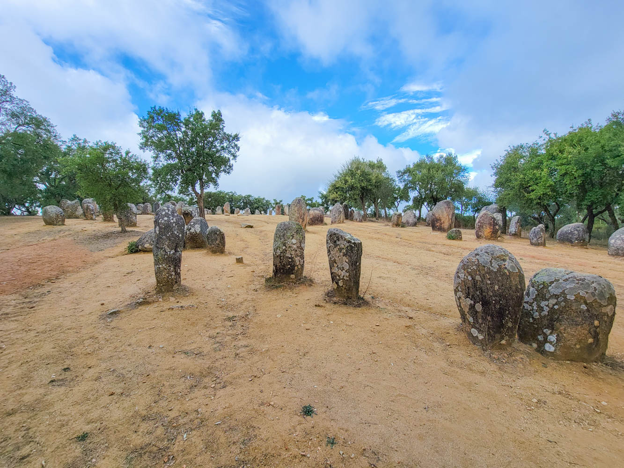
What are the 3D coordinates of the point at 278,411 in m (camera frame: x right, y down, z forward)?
(-0.35, 1.84, 2.68)

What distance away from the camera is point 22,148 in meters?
20.6

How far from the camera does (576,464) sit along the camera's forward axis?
2.13 meters

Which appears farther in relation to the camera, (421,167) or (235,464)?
(421,167)

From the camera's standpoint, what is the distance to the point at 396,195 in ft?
123

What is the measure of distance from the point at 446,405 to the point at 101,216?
95.8 ft

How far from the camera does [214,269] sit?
8.32 meters

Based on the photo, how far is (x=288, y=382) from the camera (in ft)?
10.5

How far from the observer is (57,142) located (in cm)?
2475

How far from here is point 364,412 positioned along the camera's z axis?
2.70 metres

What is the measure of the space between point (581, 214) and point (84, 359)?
41.5 metres

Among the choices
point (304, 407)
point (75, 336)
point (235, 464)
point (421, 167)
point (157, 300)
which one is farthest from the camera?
point (421, 167)

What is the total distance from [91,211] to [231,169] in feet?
37.3

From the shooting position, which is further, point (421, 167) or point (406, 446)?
point (421, 167)

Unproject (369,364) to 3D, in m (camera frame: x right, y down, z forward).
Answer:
(0.79, 1.80, 3.56)

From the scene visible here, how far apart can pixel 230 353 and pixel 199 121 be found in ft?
72.8

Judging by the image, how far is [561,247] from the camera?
1455 centimetres

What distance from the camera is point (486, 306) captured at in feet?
12.7

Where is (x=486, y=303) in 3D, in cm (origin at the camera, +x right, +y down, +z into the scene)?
(260, 103, 386)

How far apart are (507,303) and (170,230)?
6.84 metres

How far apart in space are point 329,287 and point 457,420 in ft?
13.8

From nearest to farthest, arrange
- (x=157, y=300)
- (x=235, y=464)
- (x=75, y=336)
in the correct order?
(x=235, y=464)
(x=75, y=336)
(x=157, y=300)

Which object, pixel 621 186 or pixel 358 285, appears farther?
pixel 621 186
